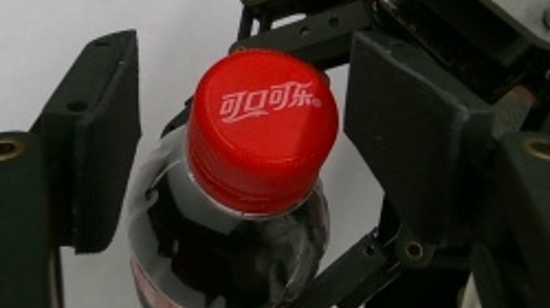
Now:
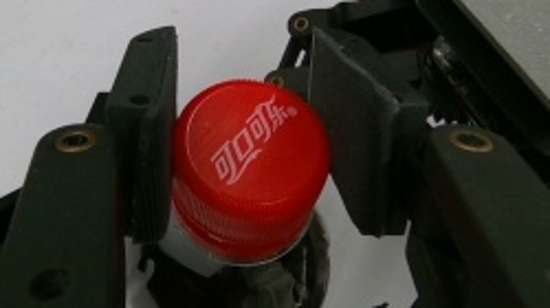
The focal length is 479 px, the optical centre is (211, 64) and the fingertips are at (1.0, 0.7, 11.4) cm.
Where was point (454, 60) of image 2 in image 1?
[400, 2]
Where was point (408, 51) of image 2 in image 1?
[354, 3]
